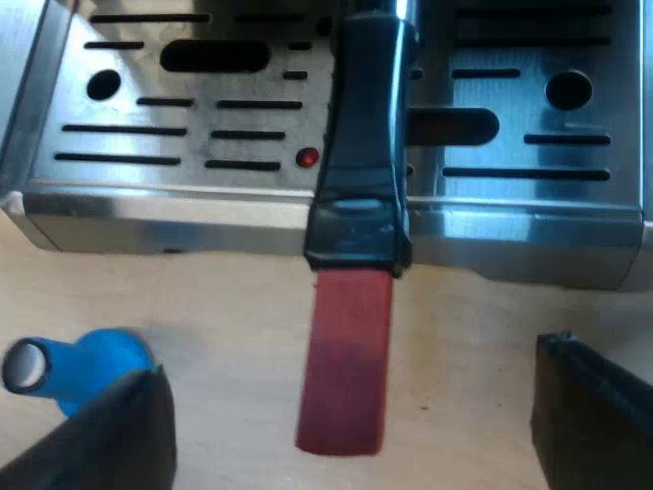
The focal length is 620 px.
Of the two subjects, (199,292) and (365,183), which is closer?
(365,183)

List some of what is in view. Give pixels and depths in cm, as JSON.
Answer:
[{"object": "espresso machine", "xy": [204, 219], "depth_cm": 28.7}]

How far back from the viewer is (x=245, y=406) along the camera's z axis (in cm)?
31.2

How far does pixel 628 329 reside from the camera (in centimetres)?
28.8

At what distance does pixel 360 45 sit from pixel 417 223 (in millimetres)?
106

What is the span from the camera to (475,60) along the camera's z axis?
27.9 cm

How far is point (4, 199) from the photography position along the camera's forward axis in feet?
1.020

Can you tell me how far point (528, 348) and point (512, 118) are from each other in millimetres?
106

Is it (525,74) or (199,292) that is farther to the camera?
(199,292)

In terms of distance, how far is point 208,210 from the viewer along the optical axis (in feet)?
0.939

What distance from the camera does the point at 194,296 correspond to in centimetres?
33.3

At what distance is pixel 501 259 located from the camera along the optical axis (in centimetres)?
27.3

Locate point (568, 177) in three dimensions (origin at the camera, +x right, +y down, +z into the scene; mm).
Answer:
(95, -32, 256)

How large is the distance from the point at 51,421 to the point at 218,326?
100 millimetres

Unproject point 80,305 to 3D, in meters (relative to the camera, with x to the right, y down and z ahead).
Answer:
(-0.140, 0.027, 0.345)

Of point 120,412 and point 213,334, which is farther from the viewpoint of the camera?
point 213,334

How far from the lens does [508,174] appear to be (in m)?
0.262

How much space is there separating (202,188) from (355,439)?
171 millimetres
